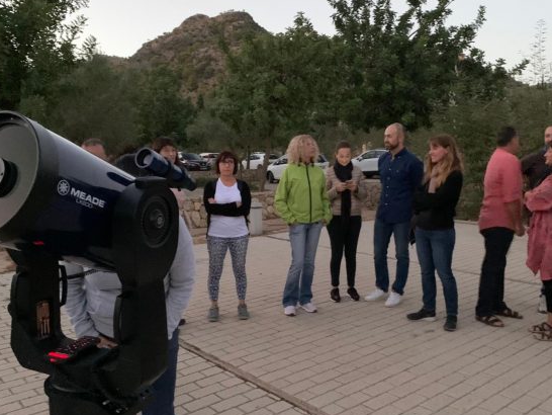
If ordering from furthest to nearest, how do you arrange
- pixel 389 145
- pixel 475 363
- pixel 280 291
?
pixel 280 291 → pixel 389 145 → pixel 475 363

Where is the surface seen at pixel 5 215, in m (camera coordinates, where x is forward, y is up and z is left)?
(1.25, -0.02, 0.65)

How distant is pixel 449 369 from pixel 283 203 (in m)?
2.28

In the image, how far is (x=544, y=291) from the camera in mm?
4641

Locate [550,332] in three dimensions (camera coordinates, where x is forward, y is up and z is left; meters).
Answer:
(4.41, -1.08, -2.38)

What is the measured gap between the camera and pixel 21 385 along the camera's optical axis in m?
3.83

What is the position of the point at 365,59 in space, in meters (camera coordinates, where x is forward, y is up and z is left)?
(17.18, 4.90, -2.96)

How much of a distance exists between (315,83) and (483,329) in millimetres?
11713

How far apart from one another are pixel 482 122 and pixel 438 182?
24.5 feet

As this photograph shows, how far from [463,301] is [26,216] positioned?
533cm

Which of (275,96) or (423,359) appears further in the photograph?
(275,96)

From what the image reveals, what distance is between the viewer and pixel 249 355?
4247 mm

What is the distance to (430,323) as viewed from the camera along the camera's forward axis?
4.95m

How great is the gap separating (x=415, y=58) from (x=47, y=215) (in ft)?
55.3

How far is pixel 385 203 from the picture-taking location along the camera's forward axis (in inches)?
215

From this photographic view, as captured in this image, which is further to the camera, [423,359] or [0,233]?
[423,359]

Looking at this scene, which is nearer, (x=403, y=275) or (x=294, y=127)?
(x=403, y=275)

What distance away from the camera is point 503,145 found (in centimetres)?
478

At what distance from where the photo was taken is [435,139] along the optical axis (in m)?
4.76

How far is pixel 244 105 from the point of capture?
1544 centimetres

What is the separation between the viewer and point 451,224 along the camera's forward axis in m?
4.78

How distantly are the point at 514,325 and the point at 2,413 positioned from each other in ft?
14.3

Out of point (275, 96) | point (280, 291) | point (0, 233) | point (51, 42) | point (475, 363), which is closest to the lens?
point (0, 233)
